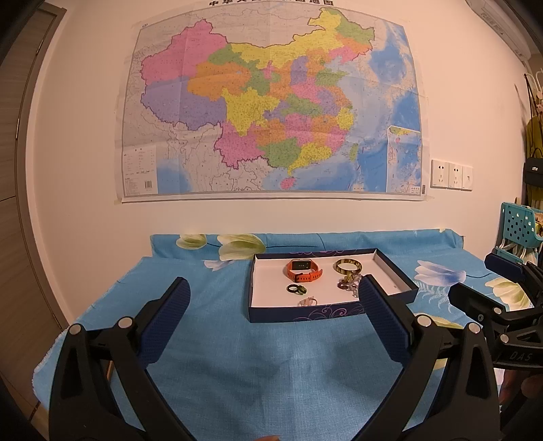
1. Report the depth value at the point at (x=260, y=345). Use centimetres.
Estimated at 24.3 cm.
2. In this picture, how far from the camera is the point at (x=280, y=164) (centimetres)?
Its depth is about 49.8 cm.
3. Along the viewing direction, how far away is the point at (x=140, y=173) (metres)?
0.500 m, roughly.
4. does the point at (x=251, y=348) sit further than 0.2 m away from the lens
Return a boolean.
true
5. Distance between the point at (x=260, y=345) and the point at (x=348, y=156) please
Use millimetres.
Roughly 461 mm in a straight line.
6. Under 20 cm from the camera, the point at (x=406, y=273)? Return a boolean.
false
